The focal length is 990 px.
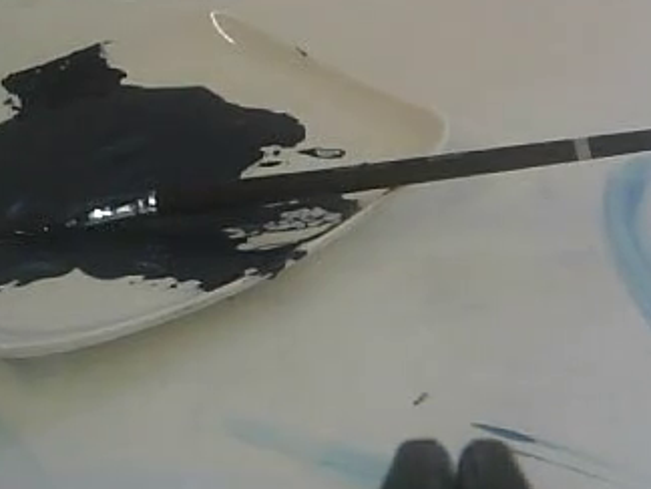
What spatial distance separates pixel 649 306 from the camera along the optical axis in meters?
0.373

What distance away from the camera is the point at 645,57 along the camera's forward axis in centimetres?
54.9

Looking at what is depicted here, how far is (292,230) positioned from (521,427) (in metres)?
0.146

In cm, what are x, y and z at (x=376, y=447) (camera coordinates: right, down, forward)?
(1.7, 6.8, 32.9)

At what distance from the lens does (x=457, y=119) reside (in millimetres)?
509

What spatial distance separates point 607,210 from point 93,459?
0.237 meters

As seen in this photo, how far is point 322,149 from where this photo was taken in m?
0.485

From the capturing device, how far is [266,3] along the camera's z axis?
663 millimetres

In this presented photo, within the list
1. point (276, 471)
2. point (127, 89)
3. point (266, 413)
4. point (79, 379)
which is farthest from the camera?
point (127, 89)

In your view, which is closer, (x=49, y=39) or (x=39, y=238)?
(x=39, y=238)

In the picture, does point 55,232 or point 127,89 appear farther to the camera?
point 127,89

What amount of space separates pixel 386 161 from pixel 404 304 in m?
0.071

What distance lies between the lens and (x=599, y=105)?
1.666 ft

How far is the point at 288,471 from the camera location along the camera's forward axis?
325mm

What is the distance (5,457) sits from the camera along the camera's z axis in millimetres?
347

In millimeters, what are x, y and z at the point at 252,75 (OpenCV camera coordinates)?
(-40, -94, 559)

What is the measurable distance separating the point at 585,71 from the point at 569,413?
267 millimetres
